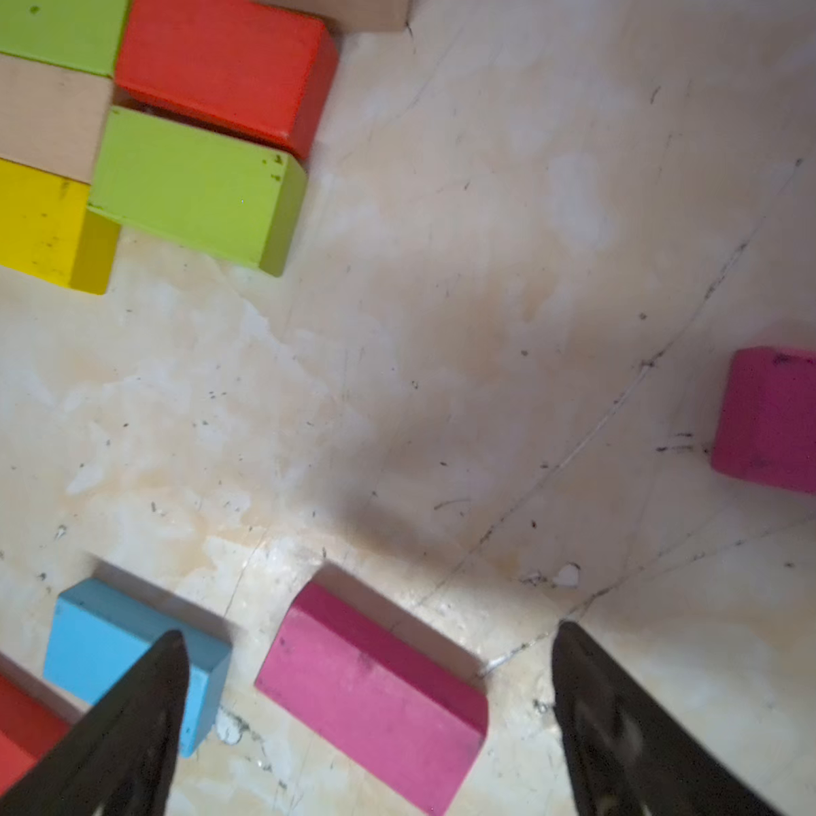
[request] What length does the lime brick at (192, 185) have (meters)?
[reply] 0.063 m end to end.
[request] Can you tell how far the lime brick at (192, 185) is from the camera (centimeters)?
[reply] Roughly 13.1 cm from the viewpoint.
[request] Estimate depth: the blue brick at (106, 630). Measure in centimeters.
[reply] It's about 14.4 cm away.
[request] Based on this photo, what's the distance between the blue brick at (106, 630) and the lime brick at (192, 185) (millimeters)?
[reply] Around 130 mm, point to point.
